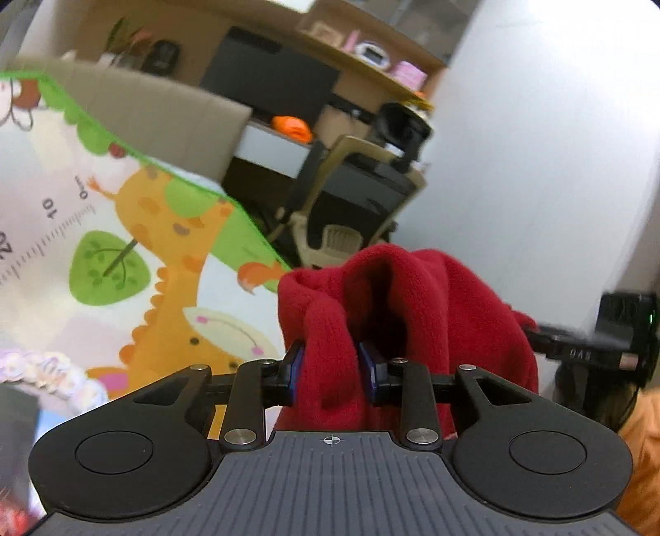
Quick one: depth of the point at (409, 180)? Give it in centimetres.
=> 113.0 cm.
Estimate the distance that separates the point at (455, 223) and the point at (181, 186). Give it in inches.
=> They're about 42.0 in apart.
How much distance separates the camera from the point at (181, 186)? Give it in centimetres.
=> The camera is 61.9 cm from the point at (181, 186).
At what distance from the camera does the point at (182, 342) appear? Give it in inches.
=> Depth: 13.7 in.
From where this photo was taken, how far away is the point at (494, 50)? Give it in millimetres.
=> Depth: 1159 mm.
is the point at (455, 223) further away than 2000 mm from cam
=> no
